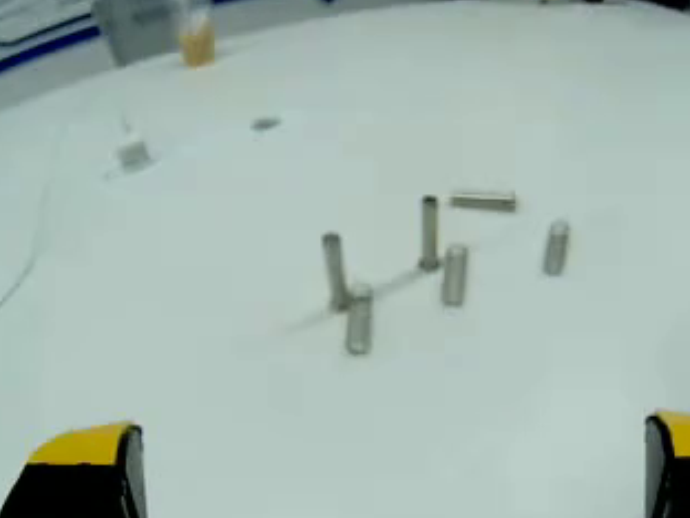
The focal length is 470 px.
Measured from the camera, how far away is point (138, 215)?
43.7 centimetres

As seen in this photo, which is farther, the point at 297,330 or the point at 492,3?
the point at 492,3

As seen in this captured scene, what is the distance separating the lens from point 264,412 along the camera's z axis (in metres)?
0.263

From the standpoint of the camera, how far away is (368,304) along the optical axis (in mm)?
320

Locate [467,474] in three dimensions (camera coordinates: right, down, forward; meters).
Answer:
(0.060, 0.113, 0.219)

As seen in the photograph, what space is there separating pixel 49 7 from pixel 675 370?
233.1cm

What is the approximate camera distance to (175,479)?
0.756 ft

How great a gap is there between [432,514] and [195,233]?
0.998 feet

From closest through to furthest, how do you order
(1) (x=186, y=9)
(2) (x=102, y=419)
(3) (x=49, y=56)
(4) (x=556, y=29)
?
(2) (x=102, y=419), (1) (x=186, y=9), (4) (x=556, y=29), (3) (x=49, y=56)

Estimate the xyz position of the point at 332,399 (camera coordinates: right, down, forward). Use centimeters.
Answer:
(-0.8, 8.2, 26.6)

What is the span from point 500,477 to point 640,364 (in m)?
0.120

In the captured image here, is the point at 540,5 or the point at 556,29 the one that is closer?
the point at 556,29

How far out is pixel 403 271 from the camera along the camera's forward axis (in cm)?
34.5

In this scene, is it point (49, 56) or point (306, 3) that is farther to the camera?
point (306, 3)

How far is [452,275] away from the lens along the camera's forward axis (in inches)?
12.66

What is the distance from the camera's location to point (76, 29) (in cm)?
168.5

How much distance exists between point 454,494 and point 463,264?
167 mm

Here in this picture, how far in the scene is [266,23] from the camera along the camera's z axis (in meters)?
2.107

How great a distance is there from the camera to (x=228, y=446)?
24.6 cm

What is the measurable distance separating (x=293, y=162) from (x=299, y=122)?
4.20 inches

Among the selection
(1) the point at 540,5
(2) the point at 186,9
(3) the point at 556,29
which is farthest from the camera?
(1) the point at 540,5

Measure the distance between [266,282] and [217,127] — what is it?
0.320 metres

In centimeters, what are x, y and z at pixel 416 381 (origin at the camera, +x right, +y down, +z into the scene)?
(4.1, 7.3, 27.0)
